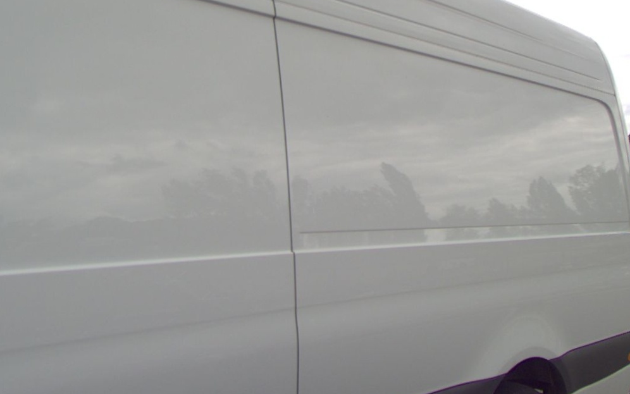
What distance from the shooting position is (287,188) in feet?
6.61

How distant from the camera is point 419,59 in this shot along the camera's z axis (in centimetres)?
267

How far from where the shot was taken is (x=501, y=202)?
2.93m

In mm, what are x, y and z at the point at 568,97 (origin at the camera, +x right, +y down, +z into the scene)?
(1389, -526, 3500)

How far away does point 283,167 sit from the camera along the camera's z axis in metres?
1.95

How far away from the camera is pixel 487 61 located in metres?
2.98

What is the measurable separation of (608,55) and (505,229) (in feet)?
5.77

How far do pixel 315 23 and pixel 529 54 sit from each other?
1508mm

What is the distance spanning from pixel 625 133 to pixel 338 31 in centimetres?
240

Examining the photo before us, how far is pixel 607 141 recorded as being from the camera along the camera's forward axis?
12.2 feet

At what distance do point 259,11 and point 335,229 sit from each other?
757mm

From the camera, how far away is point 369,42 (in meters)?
2.49

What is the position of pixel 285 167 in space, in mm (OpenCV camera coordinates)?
(-98, -92, 2027)

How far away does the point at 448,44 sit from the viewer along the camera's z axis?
9.18 ft

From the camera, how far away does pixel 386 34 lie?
2.53 meters

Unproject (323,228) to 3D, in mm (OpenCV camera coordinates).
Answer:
(26, 105, 2189)
